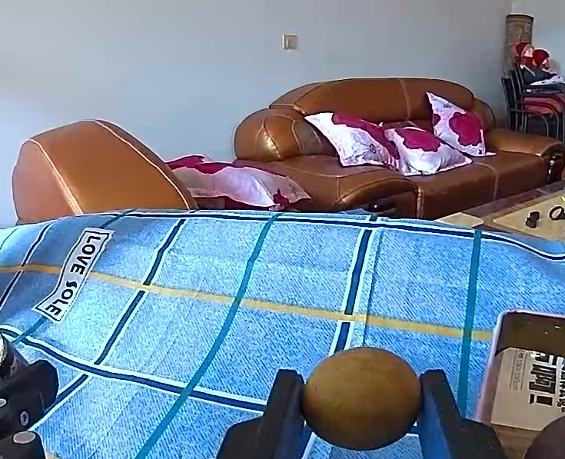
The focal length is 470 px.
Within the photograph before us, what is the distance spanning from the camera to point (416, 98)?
2944 mm

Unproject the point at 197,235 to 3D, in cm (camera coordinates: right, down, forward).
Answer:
(-7.0, 0.4, 38.0)

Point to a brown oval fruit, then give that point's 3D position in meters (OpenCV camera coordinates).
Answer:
[360,397], at (0.017, 0.038, 0.102)

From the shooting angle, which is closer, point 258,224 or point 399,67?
point 258,224

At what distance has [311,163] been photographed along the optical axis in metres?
2.236

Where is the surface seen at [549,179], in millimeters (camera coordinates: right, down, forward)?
(1828, -374, 2889)

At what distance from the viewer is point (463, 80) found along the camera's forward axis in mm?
3573

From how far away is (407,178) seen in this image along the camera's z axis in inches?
84.02

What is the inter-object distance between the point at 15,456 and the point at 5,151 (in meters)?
2.260

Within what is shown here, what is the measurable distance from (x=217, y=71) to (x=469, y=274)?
2390mm

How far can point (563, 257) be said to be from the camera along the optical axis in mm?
296

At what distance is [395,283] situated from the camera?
30.8 centimetres

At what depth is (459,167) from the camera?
8.002 ft

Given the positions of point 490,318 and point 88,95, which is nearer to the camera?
point 490,318

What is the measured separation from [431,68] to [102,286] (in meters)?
3.481

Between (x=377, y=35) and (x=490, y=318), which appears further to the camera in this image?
(x=377, y=35)

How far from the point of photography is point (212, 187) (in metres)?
1.475

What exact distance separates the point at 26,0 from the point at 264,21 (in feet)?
4.371
